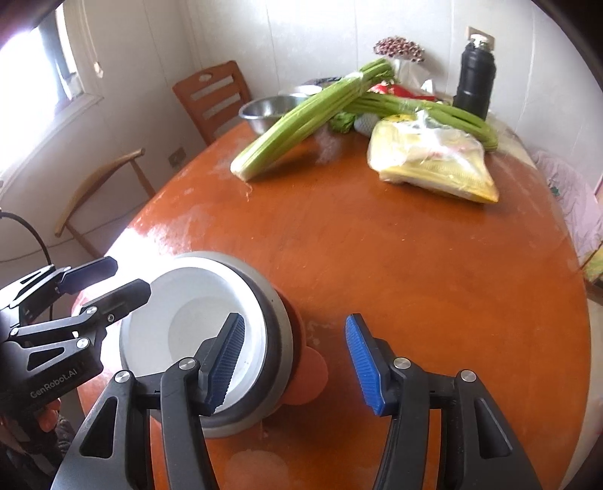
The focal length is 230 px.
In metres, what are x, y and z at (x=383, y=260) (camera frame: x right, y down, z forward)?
(0.094, 0.003, 0.244)

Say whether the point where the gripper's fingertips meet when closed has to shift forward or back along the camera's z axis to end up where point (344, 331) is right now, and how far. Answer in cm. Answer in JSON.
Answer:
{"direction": "forward", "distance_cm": 7.6}

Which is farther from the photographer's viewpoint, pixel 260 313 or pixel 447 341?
pixel 447 341

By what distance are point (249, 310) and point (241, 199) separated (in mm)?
228

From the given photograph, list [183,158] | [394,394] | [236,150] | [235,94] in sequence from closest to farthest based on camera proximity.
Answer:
[394,394]
[236,150]
[235,94]
[183,158]

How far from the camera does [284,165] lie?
369mm

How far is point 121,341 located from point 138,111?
3.671ft

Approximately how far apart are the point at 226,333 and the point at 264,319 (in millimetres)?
45

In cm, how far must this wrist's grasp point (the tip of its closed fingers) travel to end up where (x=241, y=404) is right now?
6.7

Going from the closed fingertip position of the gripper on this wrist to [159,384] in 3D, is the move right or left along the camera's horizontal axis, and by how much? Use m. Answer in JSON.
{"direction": "left", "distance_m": 0.052}

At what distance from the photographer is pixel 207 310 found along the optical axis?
17.1 cm

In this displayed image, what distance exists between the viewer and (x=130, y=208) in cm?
84.6

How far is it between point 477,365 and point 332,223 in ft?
0.770

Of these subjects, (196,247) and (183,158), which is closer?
(196,247)

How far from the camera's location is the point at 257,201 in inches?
12.67

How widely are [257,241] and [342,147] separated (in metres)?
0.249

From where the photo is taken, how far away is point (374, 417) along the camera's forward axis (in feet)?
0.509

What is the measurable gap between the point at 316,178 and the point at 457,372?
31.3 centimetres

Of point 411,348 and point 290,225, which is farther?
point 290,225

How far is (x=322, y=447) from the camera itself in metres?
0.145

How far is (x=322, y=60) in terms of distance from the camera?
0.750 m

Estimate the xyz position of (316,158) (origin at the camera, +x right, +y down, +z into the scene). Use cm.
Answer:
(3.3, -16.8, 37.1)

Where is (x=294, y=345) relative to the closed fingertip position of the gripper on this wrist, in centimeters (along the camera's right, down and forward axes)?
(-0.3, 3.0, 4.0)

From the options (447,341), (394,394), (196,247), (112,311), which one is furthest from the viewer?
(196,247)

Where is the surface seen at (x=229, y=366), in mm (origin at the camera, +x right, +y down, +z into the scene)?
(-30, 48, 91)

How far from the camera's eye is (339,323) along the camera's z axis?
0.210 meters

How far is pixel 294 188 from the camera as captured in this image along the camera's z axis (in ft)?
1.079
